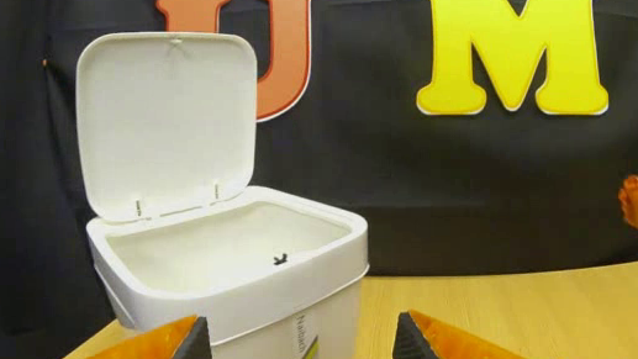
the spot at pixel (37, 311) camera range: 66.7cm.
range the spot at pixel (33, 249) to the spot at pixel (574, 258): 106.6cm.
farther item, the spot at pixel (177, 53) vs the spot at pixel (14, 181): The spot at pixel (14, 181).
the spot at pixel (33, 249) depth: 65.9cm.
